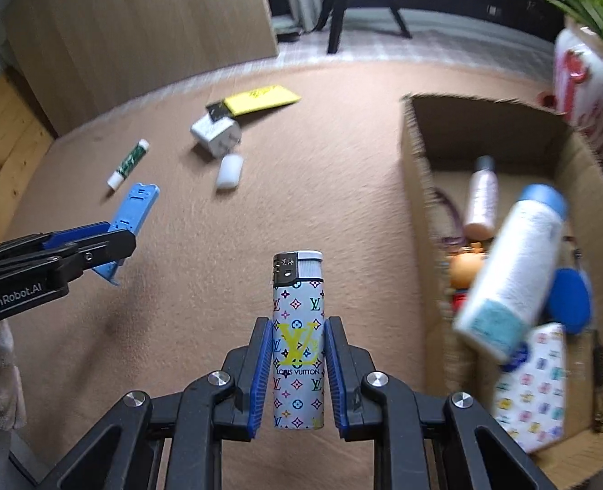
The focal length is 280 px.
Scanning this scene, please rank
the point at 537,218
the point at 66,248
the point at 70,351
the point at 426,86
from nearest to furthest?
1. the point at 66,248
2. the point at 537,218
3. the point at 70,351
4. the point at 426,86

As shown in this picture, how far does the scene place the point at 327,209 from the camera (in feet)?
0.708

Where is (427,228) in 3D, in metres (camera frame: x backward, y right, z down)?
(-0.142, 0.068, -0.009)

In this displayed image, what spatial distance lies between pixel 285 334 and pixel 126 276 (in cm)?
19.2

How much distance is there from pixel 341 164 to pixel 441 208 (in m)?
0.092

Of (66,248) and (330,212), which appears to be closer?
(66,248)

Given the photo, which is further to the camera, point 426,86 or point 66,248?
point 426,86

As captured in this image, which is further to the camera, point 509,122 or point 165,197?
point 165,197

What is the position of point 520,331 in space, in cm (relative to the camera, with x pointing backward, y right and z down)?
(-10.7, 11.3, 4.3)

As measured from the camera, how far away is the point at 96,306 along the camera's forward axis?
0.218m

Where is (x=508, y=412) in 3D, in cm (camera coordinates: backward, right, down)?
(-10.0, 11.2, 8.8)

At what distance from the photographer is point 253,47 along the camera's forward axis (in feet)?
1.122

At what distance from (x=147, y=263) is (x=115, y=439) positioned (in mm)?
202

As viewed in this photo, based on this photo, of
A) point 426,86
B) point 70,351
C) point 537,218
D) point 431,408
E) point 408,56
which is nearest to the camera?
point 431,408

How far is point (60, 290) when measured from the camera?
0.099 meters

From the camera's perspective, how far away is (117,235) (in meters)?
0.156

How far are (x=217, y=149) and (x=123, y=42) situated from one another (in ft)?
1.093

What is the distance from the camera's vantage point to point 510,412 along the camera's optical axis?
99mm

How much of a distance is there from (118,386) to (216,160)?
0.233 m

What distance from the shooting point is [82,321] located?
0.215 metres

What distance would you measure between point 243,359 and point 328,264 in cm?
11.6

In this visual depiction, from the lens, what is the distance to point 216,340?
7.30 inches

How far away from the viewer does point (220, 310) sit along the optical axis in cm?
19.5
